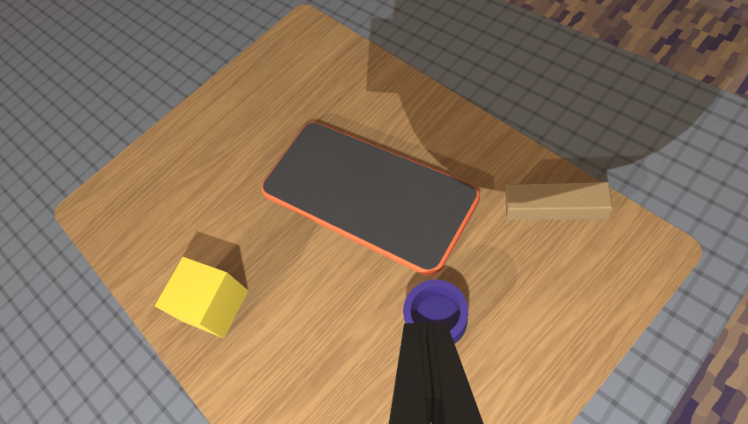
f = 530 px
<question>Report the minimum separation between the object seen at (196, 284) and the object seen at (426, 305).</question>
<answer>Roughly 12 cm.</answer>
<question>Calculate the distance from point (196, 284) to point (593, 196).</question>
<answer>Roughly 27 cm.</answer>
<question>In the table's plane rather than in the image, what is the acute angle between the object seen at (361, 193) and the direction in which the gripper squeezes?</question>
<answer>Roughly 29°.</answer>
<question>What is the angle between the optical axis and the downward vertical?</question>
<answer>Roughly 29°.</answer>
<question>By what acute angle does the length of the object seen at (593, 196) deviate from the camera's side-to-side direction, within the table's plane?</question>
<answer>Roughly 4°.</answer>
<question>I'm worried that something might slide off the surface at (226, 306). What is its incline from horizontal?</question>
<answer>Roughly 90°.</answer>
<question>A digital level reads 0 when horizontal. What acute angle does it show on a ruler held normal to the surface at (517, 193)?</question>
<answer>Roughly 90°.</answer>
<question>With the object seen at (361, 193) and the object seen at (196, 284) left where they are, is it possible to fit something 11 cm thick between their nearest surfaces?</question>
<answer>No.</answer>
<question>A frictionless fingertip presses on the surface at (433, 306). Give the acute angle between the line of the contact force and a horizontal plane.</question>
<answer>Roughly 90°.</answer>
